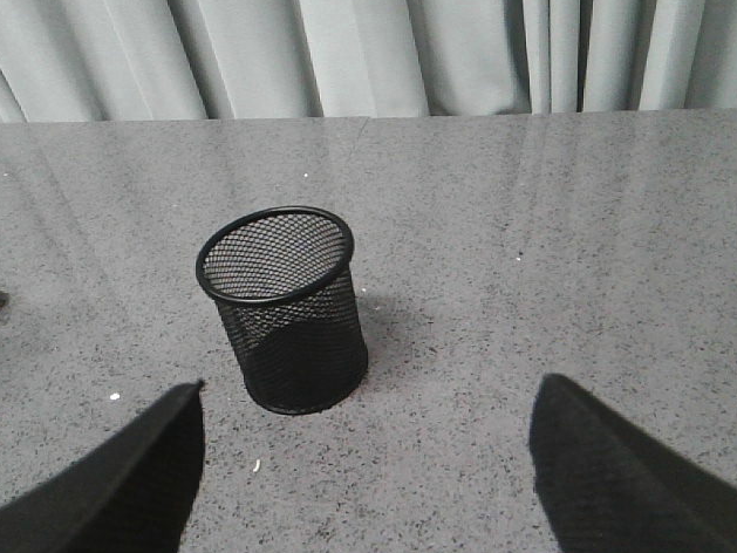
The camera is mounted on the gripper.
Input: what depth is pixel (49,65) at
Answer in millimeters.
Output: 725 mm
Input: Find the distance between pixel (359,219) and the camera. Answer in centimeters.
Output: 51 cm
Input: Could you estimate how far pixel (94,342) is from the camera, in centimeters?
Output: 42 cm
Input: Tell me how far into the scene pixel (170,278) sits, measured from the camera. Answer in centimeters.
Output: 48 cm
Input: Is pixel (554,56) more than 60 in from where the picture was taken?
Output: Nope
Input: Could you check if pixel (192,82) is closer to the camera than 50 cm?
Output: Nope
